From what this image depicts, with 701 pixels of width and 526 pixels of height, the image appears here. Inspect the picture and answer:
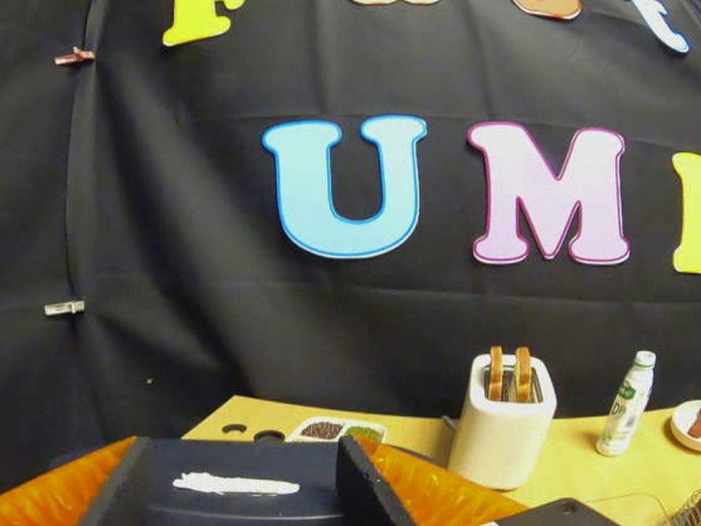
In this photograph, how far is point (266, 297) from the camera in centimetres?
79.7

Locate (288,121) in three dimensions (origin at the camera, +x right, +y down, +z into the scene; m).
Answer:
(-0.114, -0.332, 0.779)

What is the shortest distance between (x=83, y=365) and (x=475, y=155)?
1057 mm

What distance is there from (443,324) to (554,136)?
0.499 meters

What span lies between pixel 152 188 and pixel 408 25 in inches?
28.22

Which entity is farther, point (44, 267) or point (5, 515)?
point (44, 267)

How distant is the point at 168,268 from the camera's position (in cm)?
81.4

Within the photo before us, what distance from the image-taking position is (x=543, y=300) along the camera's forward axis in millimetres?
761

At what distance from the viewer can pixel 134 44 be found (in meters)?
0.794

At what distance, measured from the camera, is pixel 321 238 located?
78.7 cm

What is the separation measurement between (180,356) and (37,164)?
2.057 ft

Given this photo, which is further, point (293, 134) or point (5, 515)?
point (293, 134)

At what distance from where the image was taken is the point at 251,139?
78.2cm

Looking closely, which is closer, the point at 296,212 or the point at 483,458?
the point at 483,458

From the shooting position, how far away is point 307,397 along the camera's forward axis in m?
0.814

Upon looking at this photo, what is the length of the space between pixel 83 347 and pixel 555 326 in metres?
1.085

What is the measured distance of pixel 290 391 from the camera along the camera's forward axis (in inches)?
32.03

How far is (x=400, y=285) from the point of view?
0.796m

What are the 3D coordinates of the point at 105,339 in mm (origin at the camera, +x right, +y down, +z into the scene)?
(-589, 217, 831)

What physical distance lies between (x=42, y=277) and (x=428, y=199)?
0.862 meters

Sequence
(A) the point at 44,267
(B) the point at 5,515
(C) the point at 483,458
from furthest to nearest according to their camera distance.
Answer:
1. (A) the point at 44,267
2. (C) the point at 483,458
3. (B) the point at 5,515

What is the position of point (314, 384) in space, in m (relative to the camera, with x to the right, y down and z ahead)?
(-0.067, 0.290, 0.813)

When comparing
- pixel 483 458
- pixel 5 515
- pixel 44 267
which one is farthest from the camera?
pixel 44 267
